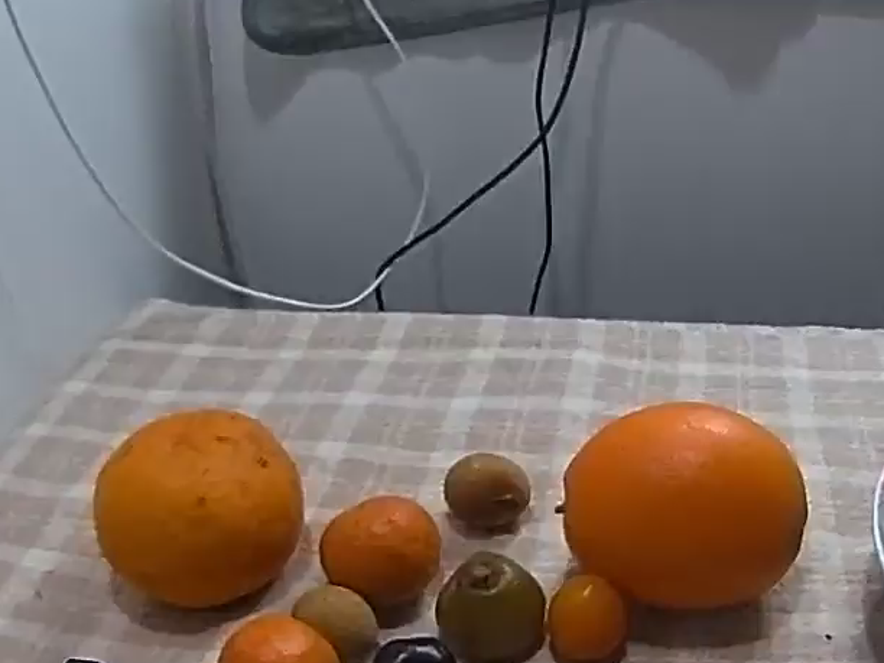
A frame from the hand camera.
1. The brown kiwi-like fruit at (x=490, y=605) is smaller than the speckled large orange at (x=682, y=500) in real life: true or false?
Options: true | false
true
2. Measuring each object's horizontal distance from the right edge of the image, which is farther, the green-brown fruit at (x=337, y=611) or the brown kiwi-like fruit at (x=490, y=605)?
Options: the green-brown fruit | the brown kiwi-like fruit
the green-brown fruit
3. If you number the objects in this photo along a horizontal line so that the brown kiwi-like fruit at (x=490, y=605) gets a larger number than the green-brown fruit at (x=337, y=611), do you start counting from the right or left?
Options: right | left
left
4. To drag a selection box from the center of the speckled large orange at (x=682, y=500) to the center of the green-brown fruit at (x=337, y=611) in top-origin pixel coordinates, would the y displacement be negative or positive?
Options: negative | positive
positive
5. When carrying the speckled large orange at (x=682, y=500) past obstacles, does the arm need more clearance than with the brown kiwi-like fruit at (x=490, y=605)?
Options: no | yes
yes
6. Ranked by vertical place in the image, with rank 1 nearest the top edge, which of the green-brown fruit at (x=337, y=611) or the speckled large orange at (x=682, y=500) has the lower-numbered rank?
Options: the green-brown fruit | the speckled large orange
the speckled large orange
